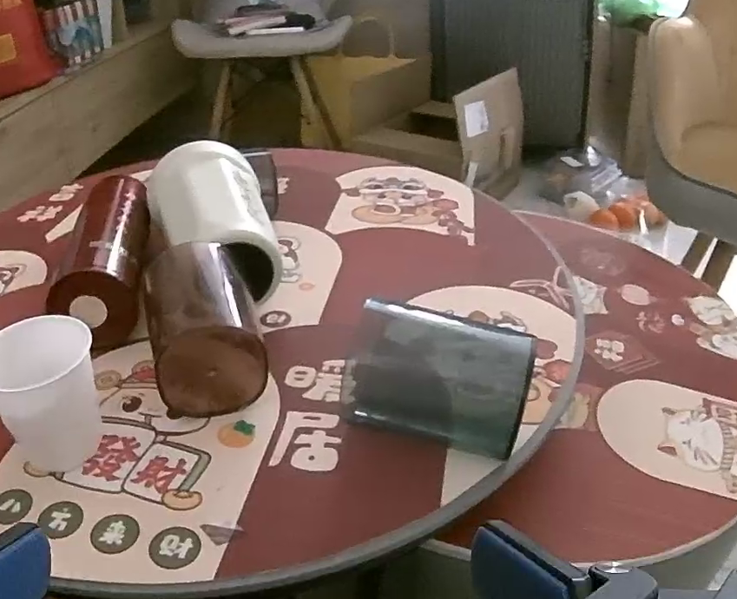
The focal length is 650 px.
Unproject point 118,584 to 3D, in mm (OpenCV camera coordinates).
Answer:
(-110, 127, 254)

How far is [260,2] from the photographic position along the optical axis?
1.622 metres

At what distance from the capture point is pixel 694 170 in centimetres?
74.0

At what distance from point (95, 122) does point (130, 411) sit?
4.149 ft

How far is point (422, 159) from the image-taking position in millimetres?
1579

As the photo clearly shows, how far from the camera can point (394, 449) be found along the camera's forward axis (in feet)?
1.098

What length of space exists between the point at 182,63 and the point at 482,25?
0.930 metres

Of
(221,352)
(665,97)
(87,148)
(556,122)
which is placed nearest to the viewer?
(221,352)

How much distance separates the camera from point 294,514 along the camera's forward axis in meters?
0.295

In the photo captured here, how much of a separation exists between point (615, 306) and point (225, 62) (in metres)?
1.350

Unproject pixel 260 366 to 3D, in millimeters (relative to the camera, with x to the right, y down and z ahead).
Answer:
(-58, 36, 345)

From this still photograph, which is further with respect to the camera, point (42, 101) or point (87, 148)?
point (87, 148)

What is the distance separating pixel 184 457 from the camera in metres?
0.324

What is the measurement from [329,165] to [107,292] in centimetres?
35.7

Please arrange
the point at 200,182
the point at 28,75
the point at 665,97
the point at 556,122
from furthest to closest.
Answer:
the point at 556,122
the point at 28,75
the point at 665,97
the point at 200,182

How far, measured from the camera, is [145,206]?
49.8 cm

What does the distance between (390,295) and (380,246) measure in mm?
76

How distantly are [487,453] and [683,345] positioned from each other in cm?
29.9

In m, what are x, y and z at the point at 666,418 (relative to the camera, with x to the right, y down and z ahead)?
(0.225, 0.081, 0.441)

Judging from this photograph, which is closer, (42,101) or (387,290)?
(387,290)

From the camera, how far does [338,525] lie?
11.48 inches

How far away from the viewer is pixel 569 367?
1.314 feet

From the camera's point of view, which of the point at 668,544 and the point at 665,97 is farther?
the point at 665,97
